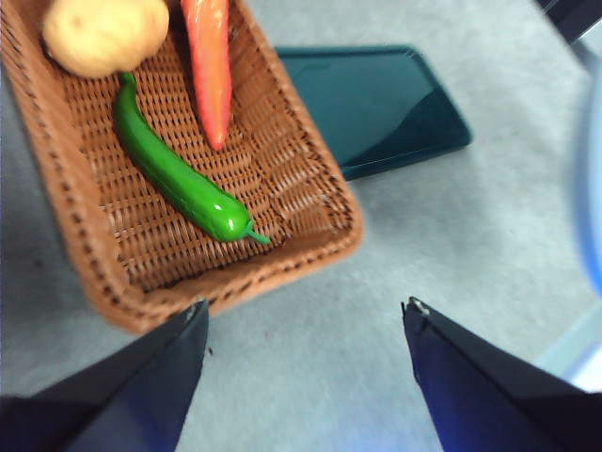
The potato @ column 104, row 32 lies ahead of the gripper tips, along the gripper axis, by 20.9 centimetres.
The carrot @ column 212, row 66 lies ahead of the gripper tips, along the gripper axis, by 25.1 centimetres.
The green pepper @ column 180, row 180 lies ahead of the gripper tips, along the gripper axis, by 17.4 centimetres.
In the plane at right angles to the fingers, the tool must move to align with the potato @ column 104, row 32 by 14.0 centimetres left and 9.4 centimetres up.
The lateral move that lines the hand up with the carrot @ column 212, row 66 is 7.7 centimetres left.
Lining my fingers up with the green pepper @ column 180, row 180 takes a sideways move of 8.8 centimetres left.
